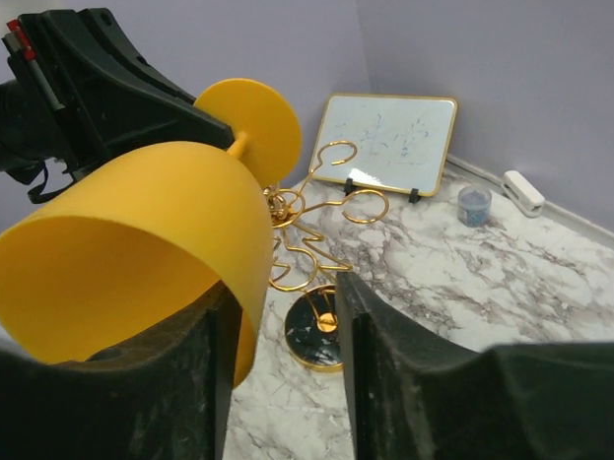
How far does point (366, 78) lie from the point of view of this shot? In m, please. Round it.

Roughly 0.97 m.

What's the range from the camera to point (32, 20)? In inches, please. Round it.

Roughly 8 in.

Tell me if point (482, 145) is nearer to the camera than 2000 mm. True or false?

True.

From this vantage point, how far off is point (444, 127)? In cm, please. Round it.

Roughly 79 cm.

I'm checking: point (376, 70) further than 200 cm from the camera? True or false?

False.

